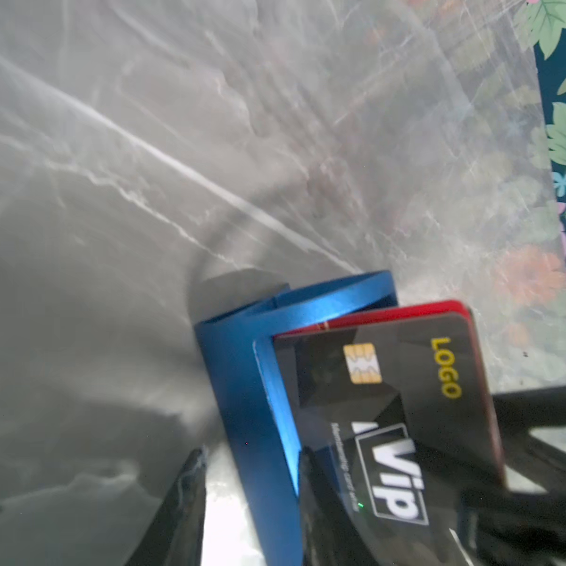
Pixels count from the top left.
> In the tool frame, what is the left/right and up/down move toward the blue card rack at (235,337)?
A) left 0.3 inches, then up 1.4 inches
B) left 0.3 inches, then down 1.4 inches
A
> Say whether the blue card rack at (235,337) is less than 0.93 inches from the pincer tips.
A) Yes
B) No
B
